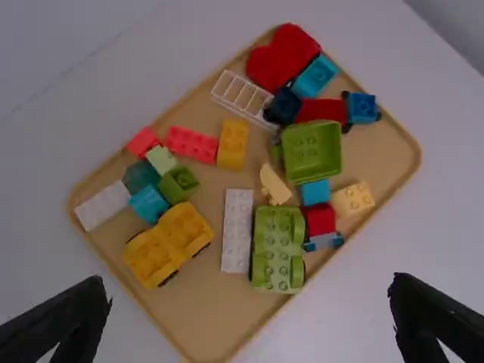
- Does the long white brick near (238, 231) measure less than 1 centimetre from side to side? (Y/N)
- N
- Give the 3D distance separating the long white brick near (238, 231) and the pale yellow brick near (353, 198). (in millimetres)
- I'd say 141 millimetres.
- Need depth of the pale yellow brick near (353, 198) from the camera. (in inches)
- Roughly 13.7 inches from the viewpoint.
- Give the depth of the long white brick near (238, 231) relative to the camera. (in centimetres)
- Roughly 34.4 centimetres.
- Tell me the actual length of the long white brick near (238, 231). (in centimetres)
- Best guess, 9.7 centimetres.
